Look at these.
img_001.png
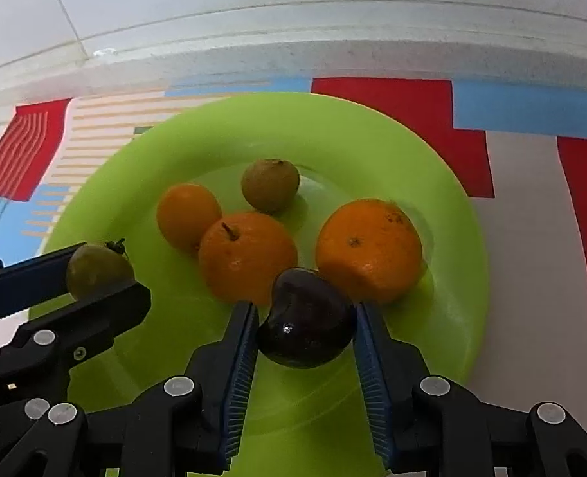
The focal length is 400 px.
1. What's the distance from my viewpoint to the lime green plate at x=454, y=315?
Roughly 5.5 inches.
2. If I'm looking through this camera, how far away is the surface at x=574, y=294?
Roughly 5.8 inches.
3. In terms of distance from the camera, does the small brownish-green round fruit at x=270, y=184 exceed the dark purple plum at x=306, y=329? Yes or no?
Yes.
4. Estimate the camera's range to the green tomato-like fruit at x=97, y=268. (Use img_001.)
Roughly 5.4 inches.
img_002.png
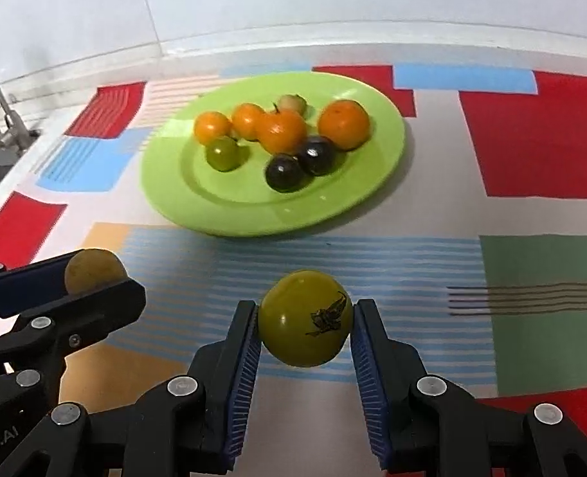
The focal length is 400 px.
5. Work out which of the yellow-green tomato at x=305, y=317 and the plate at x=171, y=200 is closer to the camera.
The yellow-green tomato.
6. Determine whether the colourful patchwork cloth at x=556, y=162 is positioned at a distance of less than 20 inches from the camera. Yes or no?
Yes.
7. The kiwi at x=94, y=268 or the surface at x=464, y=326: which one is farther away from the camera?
The surface at x=464, y=326.
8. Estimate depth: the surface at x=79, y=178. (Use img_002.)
Roughly 13.9 inches.
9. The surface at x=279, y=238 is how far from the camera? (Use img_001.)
Roughly 6.1 inches.
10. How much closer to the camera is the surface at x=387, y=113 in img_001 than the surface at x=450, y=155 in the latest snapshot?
3.2 inches.
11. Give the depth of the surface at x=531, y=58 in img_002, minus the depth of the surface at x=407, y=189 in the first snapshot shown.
6.2 inches.
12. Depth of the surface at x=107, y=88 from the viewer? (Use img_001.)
Roughly 10.7 inches.
